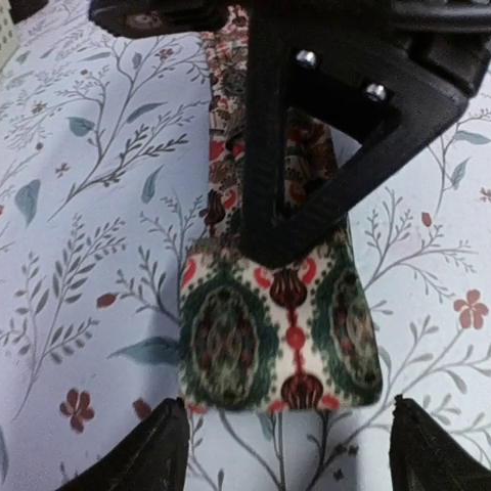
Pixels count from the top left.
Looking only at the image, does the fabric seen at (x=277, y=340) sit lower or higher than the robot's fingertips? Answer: Higher.
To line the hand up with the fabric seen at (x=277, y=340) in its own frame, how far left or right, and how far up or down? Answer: 0.003 m left, then 0.026 m up.
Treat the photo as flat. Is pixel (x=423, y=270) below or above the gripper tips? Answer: Above.
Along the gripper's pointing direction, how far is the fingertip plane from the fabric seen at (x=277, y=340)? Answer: 0.006 m.
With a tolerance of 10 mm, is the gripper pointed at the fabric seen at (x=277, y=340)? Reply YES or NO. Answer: NO.
